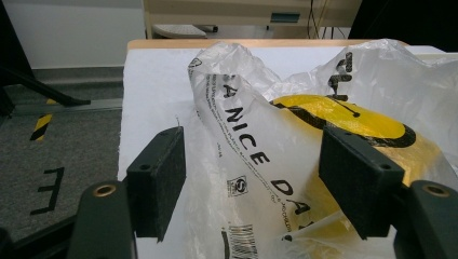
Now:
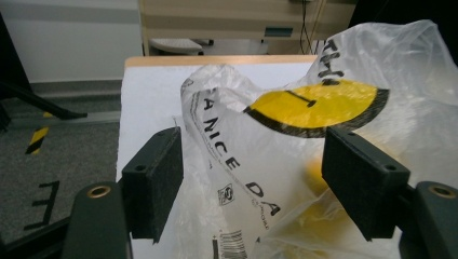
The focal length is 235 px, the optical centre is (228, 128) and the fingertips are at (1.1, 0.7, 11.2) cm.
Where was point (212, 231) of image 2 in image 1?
[221, 222]
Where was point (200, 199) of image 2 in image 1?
[208, 187]
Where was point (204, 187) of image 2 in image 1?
[213, 175]
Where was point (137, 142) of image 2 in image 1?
[140, 127]
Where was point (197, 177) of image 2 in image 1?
[205, 164]
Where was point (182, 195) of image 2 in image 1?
[190, 181]
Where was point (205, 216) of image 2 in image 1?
[214, 206]
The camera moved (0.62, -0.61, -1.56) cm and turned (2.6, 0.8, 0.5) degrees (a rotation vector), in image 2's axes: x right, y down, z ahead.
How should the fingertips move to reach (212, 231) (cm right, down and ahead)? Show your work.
Match in image 1: (221, 222)
Lens distortion: small
Corrected for the turn = (221, 222) rotated by (-2.6, -0.8, -0.5) degrees = (218, 235)
Parallax in x = 218 - 212 = 6 px, too small to triangulate
Estimated depth ≈ 20.3 cm
Right of the camera = (x - centre x) · depth / focal length = (212 - 228) · 20.3 / 235 = -1.4 cm
Down from the camera = (y - centre y) · depth / focal length = (231 - 128) · 20.3 / 235 = 8.9 cm
Offset = (right, down, depth) - fingertips = (-1.4, 8.9, 20.3) - (1.1, 0.7, 11.2) = (-2.5, 8.2, 9.1) cm
Is that point where the fingertips would close? no
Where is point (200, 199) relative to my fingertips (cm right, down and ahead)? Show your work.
Match in image 1: (208, 187)
Lens distortion: small
Corrected for the turn = (208, 187) rotated by (-2.6, -0.8, -0.5) degrees = (205, 199)
Parallax in x = 205 - 200 = 5 px, too small to triangulate
Estimated depth ≈ 22.4 cm
Right of the camera = (x - centre x) · depth / focal length = (200 - 228) · 22.4 / 235 = -2.7 cm
Down from the camera = (y - centre y) · depth / focal length = (199 - 128) · 22.4 / 235 = 6.8 cm
Offset = (right, down, depth) - fingertips = (-2.7, 6.8, 22.4) - (1.1, 0.7, 11.2) = (-3.8, 6.1, 11.2) cm
Is that point where the fingertips would close? no
